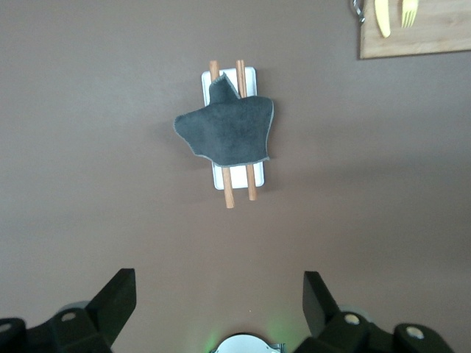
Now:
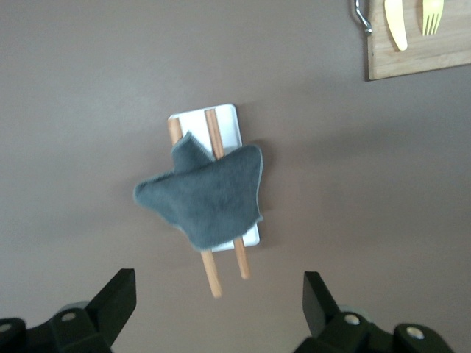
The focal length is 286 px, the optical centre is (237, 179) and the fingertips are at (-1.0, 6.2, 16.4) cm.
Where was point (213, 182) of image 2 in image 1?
[238, 112]
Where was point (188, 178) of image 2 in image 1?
[220, 106]
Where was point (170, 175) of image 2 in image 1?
[205, 106]
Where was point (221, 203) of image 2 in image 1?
[242, 130]
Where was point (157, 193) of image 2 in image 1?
[195, 118]
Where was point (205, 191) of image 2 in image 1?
[232, 118]
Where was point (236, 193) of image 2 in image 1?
[253, 127]
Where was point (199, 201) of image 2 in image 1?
[226, 125]
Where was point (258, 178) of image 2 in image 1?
[269, 124]
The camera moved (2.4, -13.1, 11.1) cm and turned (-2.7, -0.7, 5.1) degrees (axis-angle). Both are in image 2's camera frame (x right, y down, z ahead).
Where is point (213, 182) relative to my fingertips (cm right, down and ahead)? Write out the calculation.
Same point in image 1: (238, 112)
Lens distortion: small
Without the rotation = (238, 112) rotated by (2.7, 0.7, -5.1) degrees = (235, 98)
Disparity in y = 98 - 182 = -84 px
Pixels from centre = 98 - 179 = -81 px
Depth = (focal length · move down - pixels from centre · move ahead) / disparity = (286 · (-13.1) - (-81) · 11.1) / (-84) = (-3746.6 - (-899.1)) / (-84) = -2847.5 / (-84) = 33.9 cm
Right of the camera = (x - centre x) · depth / focal length = (213 - 237) · 33.9 / 286 = -2.8 cm
Down from the camera = (y - centre y) · depth / focal length = (182 - 179) · 33.9 / 286 = 0.4 cm
Offset = (right, down, depth) - fingertips = (-2.8, 0.4, 33.9) - (-1.0, 6.2, 16.4) = (-1.8, -5.8, 17.5) cm
Would closing now pinch that exact spot? no
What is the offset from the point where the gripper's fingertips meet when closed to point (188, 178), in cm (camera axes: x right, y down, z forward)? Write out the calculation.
Same point in image 1: (220, 106)
Lens distortion: small
Without the rotation = (220, 106) rotated by (2.7, 0.7, -5.1) degrees = (216, 93)
Disparity in y = 93 - 178 = -85 px
Pixels from centre = 93 - 179 = -86 px
Depth = (focal length · move down - pixels from centre · move ahead) / disparity = (286 · (-13.1) - (-86) · 11.1) / (-85) = (-3746.6 - (-954.6)) / (-85) = -2792 / (-85) = 32.8 cm
Right of the camera = (x - centre x) · depth / focal length = (188 - 237) · 32.8 / 286 = -5.6 cm
Down from the camera = (y - centre y) · depth / focal length = (178 - 179) · 32.8 / 286 = -0.1 cm
Offset = (right, down, depth) - fingertips = (-5.6, -0.1, 32.8) - (-1.0, 6.2, 16.4) = (-4.6, -6.3, 16.4) cm
Would closing now pinch that exact spot? no
